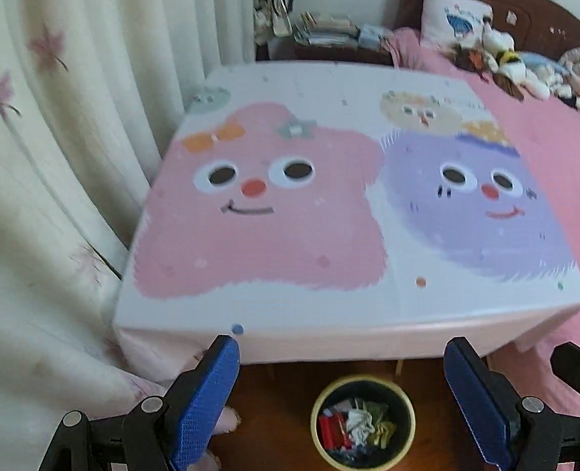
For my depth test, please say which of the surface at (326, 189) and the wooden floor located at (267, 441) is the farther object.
the wooden floor located at (267, 441)

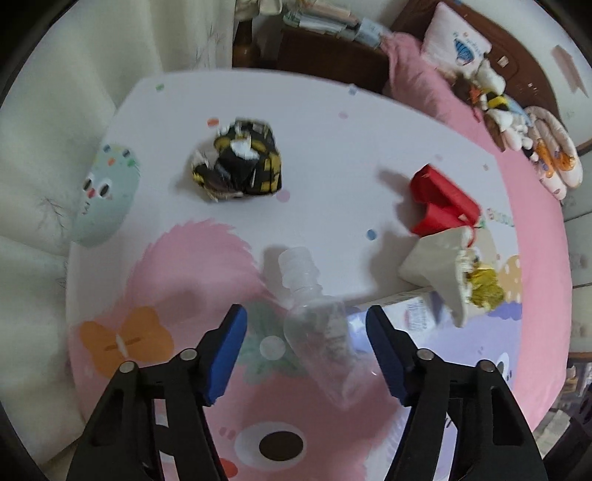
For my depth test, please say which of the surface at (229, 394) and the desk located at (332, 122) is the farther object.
the desk located at (332, 122)

